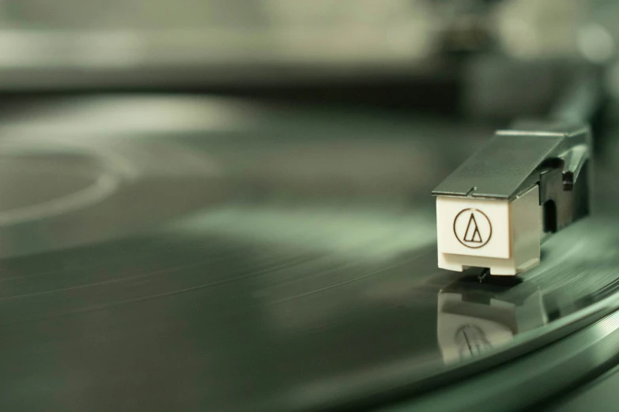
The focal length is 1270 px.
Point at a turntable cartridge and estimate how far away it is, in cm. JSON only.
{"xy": [513, 197], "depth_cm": 19.6}
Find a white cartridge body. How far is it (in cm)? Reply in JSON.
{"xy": [489, 233], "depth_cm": 19.6}
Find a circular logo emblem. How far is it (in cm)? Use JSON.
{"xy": [472, 228], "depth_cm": 19.6}
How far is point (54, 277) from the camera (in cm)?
22.7
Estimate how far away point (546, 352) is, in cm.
18.3
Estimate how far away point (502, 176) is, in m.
0.201
